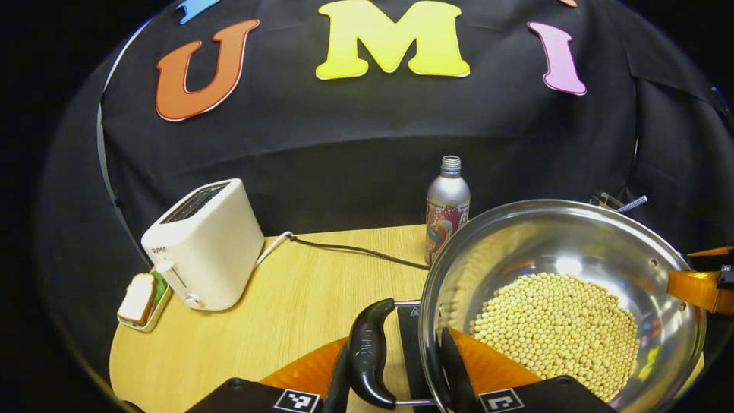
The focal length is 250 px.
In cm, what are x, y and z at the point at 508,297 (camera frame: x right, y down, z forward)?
(11.7, 8.5, 16.4)

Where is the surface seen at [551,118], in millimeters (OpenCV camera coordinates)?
(465, -287, 466)

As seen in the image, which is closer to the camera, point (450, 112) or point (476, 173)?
point (450, 112)

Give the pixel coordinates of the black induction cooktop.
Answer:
[408, 329]

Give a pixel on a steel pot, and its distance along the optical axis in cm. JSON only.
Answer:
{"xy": [575, 241], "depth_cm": 16.1}

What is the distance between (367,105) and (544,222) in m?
0.438

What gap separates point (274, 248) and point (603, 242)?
48.2cm

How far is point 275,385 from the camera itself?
0.072 metres

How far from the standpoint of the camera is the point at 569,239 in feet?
0.535

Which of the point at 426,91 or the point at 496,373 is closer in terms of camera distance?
the point at 496,373

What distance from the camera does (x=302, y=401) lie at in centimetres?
5.8

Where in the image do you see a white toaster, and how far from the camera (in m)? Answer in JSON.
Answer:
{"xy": [205, 242], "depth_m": 0.265}

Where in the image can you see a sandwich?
[143, 298]

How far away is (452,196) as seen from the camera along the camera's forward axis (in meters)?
0.288

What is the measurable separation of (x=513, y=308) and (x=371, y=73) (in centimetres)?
53.3

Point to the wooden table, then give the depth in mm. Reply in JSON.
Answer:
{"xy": [286, 313], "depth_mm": 276}

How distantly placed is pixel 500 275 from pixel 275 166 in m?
0.491

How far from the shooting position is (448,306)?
0.142 meters

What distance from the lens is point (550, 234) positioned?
169 mm

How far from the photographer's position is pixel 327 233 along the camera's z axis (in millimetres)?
444

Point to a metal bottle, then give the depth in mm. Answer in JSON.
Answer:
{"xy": [447, 210], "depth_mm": 294}

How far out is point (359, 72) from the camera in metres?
0.452

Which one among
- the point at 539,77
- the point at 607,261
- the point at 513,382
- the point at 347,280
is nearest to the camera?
the point at 513,382
